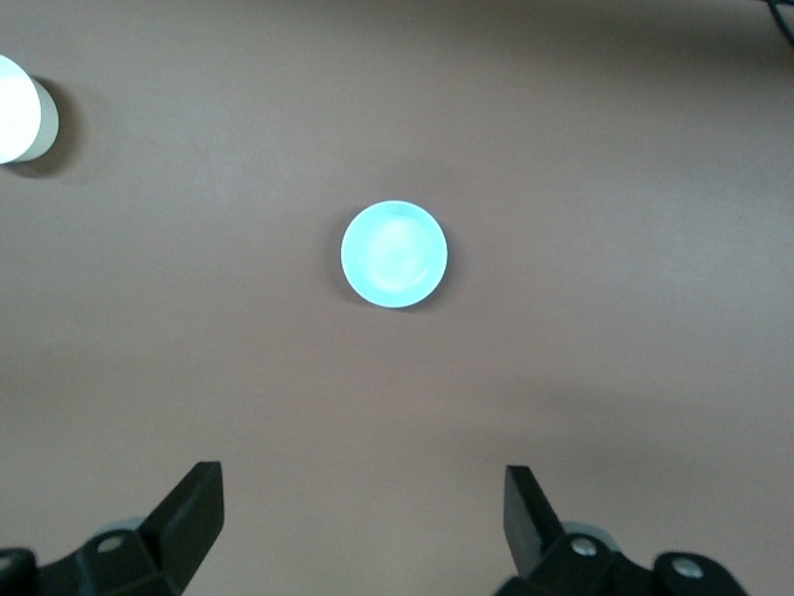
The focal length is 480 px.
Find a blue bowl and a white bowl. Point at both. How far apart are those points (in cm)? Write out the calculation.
Blue bowl: at (395, 255), depth ≈ 58.3 cm
White bowl: at (19, 111), depth ≈ 54.2 cm
Difference across the image ≈ 45.7 cm
Depth difference = 58.3 - 54.2 = 4.1 cm
Total distance = √(difference across the image² + depth difference²) = √(45.7² + 4.1²) = 45.9 cm
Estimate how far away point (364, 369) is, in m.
0.600
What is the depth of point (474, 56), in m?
0.563
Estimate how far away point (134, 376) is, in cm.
60.5
